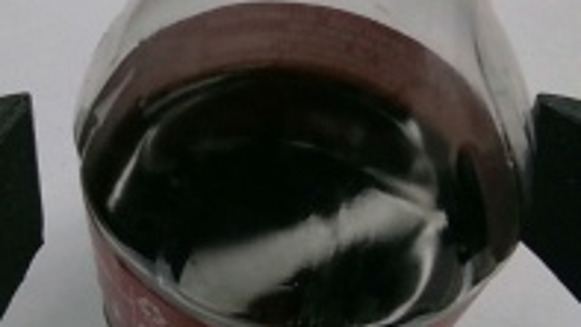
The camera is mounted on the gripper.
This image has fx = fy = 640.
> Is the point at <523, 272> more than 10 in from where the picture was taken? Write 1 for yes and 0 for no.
0
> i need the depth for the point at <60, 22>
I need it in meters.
Estimated at 0.241 m.
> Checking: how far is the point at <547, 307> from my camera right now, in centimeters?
About 19.6 cm from the camera.
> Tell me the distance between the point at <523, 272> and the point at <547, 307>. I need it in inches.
I get 0.5 in.
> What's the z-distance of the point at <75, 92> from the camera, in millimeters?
It's about 220 mm away.
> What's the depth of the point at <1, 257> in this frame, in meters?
Its depth is about 0.086 m.
